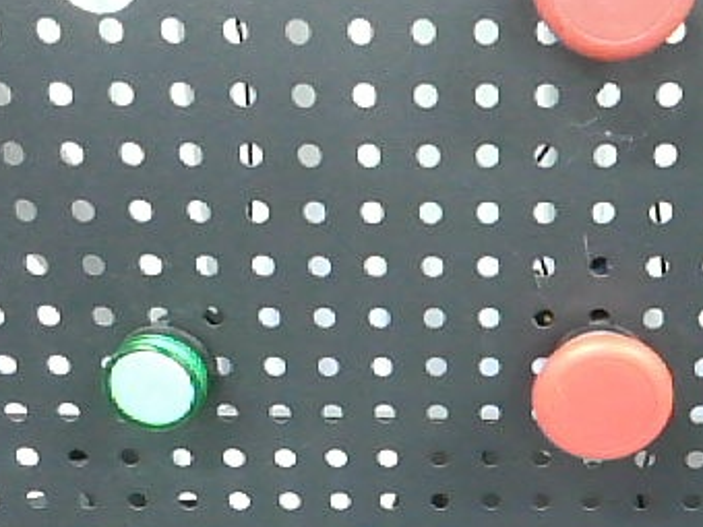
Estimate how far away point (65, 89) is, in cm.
26.7
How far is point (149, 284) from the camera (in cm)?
29.0
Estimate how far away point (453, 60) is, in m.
0.261
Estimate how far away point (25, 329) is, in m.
0.297
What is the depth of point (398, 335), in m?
0.296
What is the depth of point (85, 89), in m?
0.267
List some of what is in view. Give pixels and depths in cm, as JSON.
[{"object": "green round push button", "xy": [151, 379], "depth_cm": 28.7}]
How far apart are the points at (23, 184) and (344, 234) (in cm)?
8.8
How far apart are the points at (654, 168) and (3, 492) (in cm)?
22.5
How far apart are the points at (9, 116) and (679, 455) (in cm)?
21.0
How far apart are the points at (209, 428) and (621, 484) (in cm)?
12.7
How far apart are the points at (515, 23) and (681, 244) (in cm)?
7.4
